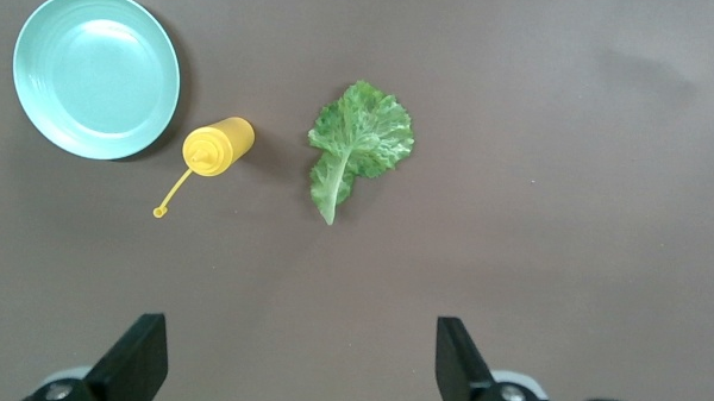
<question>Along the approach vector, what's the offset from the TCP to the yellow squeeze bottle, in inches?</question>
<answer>Close to 10.7 in.</answer>
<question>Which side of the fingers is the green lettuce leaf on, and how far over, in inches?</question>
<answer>Close to 1.9 in to the right.</answer>
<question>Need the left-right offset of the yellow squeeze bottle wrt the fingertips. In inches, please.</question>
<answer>Something like 4.0 in to the left.</answer>
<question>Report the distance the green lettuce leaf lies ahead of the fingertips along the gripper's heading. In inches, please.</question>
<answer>Something like 15.8 in.</answer>
